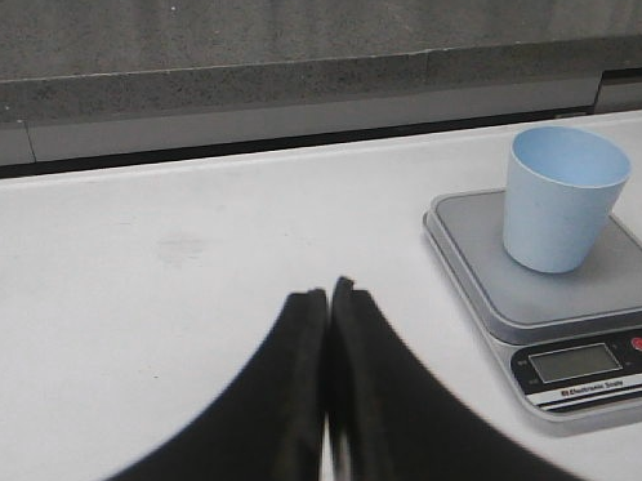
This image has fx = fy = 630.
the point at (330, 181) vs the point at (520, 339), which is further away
point at (330, 181)
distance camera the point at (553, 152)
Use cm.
44.5
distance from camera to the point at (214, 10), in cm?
66.5
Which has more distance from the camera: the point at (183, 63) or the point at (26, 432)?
point at (183, 63)
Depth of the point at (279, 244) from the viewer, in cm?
52.0
